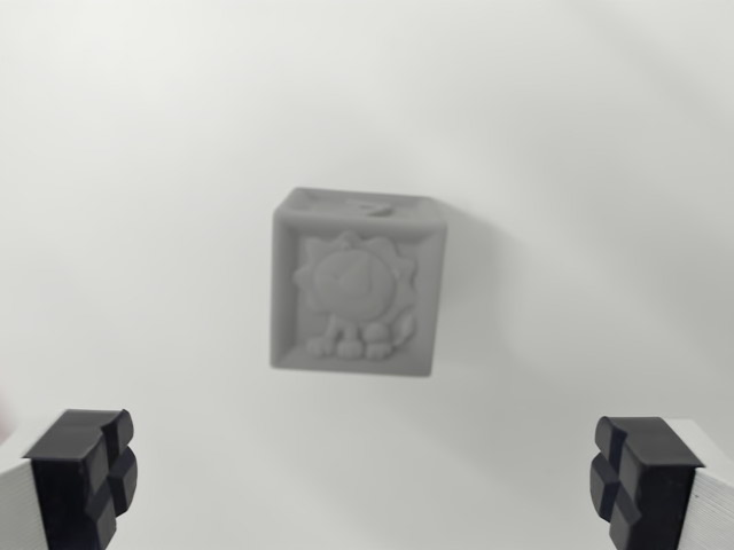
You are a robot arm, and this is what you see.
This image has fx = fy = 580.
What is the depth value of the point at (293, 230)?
around 7.1 in
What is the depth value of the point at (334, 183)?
around 8.9 in
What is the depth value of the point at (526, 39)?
around 8.3 in
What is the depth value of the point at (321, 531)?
around 10.7 in
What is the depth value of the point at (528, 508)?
around 10.5 in
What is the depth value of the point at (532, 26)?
around 8.3 in
